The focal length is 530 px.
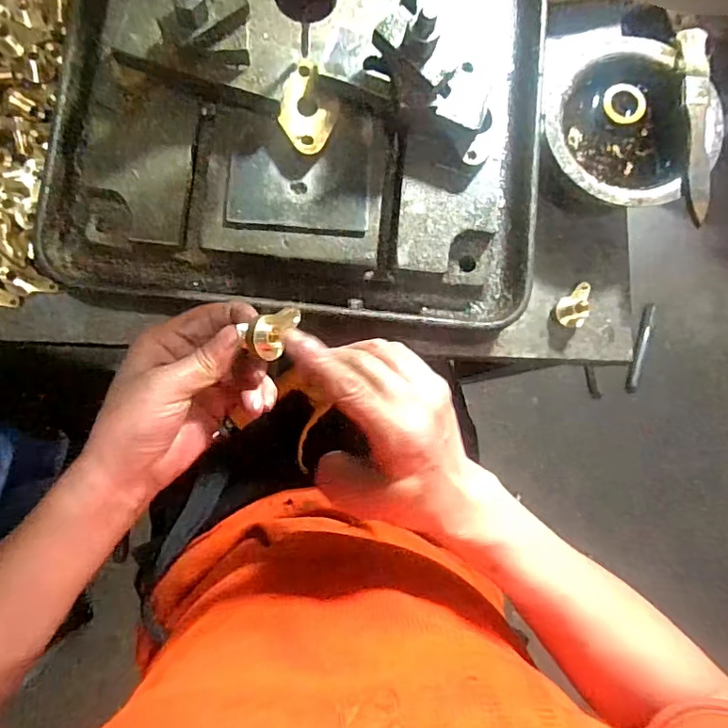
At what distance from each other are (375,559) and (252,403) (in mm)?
173

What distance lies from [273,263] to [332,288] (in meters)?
0.050

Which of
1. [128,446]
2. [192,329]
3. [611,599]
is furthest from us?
[611,599]

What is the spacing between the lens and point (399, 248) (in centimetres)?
38.0

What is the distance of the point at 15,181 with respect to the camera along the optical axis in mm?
396

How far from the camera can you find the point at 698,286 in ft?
3.970

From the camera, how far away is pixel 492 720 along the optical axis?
0.239 metres

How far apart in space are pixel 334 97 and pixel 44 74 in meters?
0.250

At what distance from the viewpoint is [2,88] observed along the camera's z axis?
40.6 centimetres

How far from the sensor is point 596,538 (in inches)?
43.49

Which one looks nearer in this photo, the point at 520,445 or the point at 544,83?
the point at 544,83

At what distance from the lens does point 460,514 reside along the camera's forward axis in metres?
0.315

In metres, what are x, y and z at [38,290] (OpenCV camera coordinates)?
(-0.264, -0.060, 0.409)

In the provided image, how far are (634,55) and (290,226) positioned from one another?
30.5 centimetres

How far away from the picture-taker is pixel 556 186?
18.99 inches

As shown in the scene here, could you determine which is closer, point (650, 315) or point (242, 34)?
point (242, 34)

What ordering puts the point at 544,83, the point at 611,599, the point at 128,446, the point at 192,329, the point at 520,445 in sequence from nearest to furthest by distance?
1. the point at 128,446
2. the point at 192,329
3. the point at 611,599
4. the point at 544,83
5. the point at 520,445

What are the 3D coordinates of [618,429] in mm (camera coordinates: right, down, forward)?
(515, 133, 1122)

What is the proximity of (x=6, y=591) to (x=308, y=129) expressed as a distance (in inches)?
13.38

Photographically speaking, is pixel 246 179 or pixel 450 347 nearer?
pixel 246 179

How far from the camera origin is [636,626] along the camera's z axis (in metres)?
0.344

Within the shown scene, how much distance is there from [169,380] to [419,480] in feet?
0.480

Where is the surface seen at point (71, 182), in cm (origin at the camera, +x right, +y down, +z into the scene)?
(-22.7, -14.0, 38.9)
